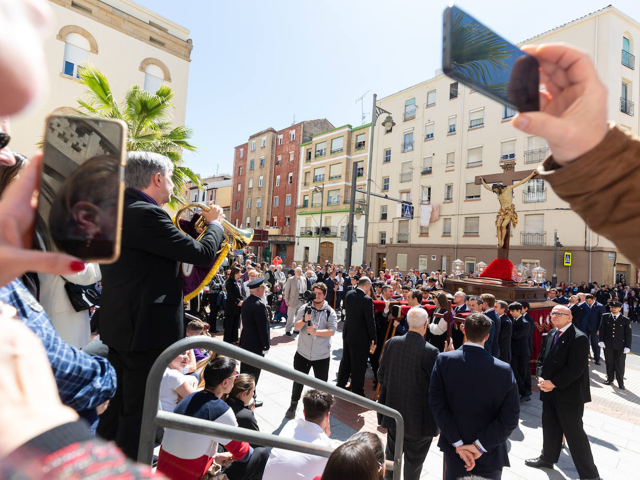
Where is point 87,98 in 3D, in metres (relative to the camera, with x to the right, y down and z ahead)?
(-1.94, -1.19, 3.04)

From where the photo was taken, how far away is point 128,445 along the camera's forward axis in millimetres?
1747

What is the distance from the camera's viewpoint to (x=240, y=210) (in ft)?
160

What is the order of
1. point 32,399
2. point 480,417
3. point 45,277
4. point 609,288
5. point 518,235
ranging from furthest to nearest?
1. point 518,235
2. point 609,288
3. point 480,417
4. point 45,277
5. point 32,399

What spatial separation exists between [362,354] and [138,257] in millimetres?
5353

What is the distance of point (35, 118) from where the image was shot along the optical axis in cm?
63

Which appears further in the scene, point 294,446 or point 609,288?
point 609,288

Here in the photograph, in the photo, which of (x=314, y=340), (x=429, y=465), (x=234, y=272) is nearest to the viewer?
(x=429, y=465)

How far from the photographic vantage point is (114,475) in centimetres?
45

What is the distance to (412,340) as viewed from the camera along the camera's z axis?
4299mm

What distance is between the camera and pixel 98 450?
48 cm

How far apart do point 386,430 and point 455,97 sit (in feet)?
84.9

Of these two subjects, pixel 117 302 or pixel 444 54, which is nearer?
pixel 444 54

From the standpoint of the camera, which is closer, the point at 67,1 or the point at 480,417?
the point at 480,417

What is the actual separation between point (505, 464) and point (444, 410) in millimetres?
746

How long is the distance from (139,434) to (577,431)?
494 cm

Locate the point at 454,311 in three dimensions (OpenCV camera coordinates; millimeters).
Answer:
(2785, 1482, 7291)

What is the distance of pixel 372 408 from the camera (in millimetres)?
2643

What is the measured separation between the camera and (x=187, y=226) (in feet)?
8.64

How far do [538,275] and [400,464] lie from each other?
15371 mm

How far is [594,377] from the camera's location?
28.1 ft

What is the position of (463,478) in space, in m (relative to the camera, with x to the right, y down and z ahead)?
(0.83, 1.37, 2.02)

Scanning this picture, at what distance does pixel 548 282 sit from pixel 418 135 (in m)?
15.4
